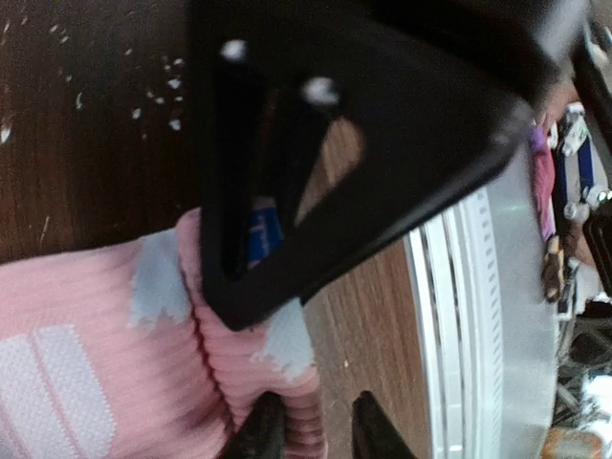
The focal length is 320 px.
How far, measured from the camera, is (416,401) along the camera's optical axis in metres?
0.162

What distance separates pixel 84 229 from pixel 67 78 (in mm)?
46

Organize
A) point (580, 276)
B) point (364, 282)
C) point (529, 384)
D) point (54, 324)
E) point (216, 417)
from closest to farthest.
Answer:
1. point (54, 324)
2. point (216, 417)
3. point (364, 282)
4. point (529, 384)
5. point (580, 276)

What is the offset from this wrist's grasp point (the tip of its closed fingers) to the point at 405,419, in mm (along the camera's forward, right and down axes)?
(62, 50, 47)

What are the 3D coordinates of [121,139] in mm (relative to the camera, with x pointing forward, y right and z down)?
(79, -56, -29)

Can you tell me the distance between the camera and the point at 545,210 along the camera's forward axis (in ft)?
1.284

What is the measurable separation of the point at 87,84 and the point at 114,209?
0.040 metres

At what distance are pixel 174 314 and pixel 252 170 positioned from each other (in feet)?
0.133

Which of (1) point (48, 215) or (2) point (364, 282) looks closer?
(1) point (48, 215)

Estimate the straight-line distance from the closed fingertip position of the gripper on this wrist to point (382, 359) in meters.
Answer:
0.060

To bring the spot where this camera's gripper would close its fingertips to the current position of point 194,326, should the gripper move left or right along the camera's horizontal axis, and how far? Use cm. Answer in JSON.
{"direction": "left", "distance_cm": 3.3}

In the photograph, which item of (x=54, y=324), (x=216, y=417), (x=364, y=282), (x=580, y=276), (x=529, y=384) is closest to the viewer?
(x=54, y=324)

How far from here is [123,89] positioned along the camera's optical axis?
0.079 m

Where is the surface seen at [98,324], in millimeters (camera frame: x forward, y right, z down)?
(62, -50, 20)

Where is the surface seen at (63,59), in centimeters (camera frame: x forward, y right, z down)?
(6.5, -7.5, -5.3)

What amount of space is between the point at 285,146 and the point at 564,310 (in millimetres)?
678

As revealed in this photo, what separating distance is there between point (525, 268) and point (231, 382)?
1.183ft

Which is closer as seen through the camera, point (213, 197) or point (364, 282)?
point (213, 197)

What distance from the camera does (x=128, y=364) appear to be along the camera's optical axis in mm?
64

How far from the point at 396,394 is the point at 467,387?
93 millimetres

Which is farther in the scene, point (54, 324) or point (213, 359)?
point (213, 359)

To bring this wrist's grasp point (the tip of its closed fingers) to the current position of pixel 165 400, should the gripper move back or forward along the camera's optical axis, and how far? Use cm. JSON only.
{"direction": "back", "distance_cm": 2.4}

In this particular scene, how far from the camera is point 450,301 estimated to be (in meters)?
0.189

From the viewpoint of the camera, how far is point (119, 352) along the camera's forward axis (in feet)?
0.207

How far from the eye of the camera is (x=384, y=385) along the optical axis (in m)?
0.145

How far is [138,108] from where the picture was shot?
82mm

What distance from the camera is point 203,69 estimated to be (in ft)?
0.179
